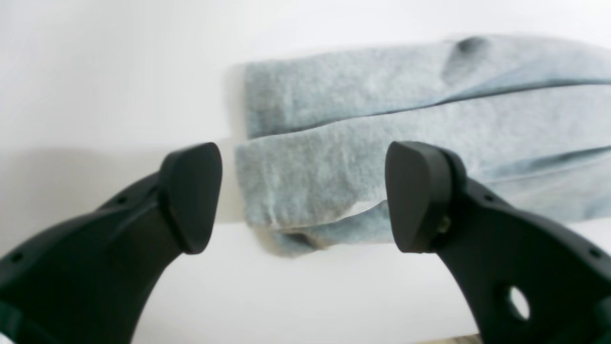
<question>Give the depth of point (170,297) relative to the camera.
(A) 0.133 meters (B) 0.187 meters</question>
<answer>(B) 0.187 meters</answer>
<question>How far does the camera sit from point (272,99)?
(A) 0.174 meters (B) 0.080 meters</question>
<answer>(A) 0.174 meters</answer>
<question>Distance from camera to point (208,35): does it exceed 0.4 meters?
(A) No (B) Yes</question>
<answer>(A) No</answer>
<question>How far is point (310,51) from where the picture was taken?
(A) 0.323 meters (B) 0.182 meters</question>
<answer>(B) 0.182 meters</answer>
